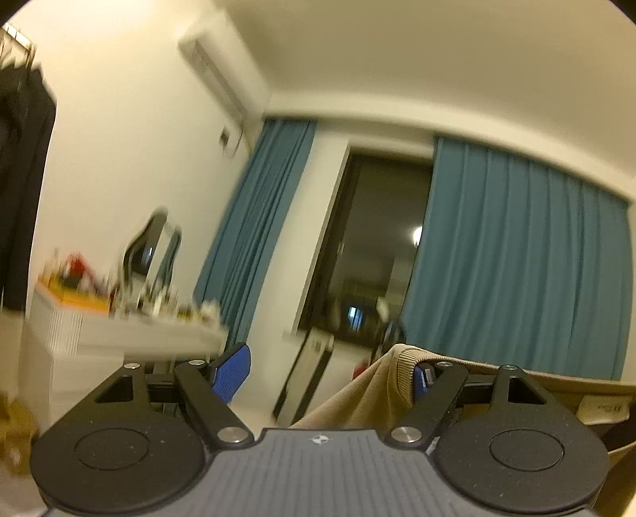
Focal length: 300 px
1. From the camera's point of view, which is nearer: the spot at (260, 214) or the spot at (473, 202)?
spot at (473, 202)
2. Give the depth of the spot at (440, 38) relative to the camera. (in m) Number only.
1.36
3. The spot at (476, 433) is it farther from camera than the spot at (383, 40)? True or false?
False
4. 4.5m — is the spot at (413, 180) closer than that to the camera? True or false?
True
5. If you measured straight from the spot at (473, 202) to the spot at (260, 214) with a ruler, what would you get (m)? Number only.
1.63
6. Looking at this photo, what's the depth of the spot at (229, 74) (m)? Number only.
1.90
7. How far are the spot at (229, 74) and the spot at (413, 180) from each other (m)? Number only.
1.73
